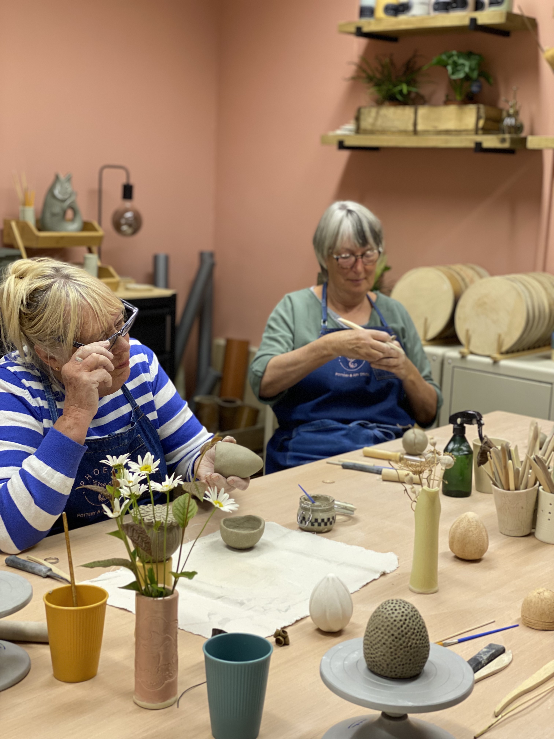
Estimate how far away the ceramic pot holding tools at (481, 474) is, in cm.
202.3
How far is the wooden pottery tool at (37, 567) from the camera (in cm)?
146.9
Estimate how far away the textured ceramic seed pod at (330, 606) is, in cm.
130.2
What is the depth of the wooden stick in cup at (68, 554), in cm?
112.9
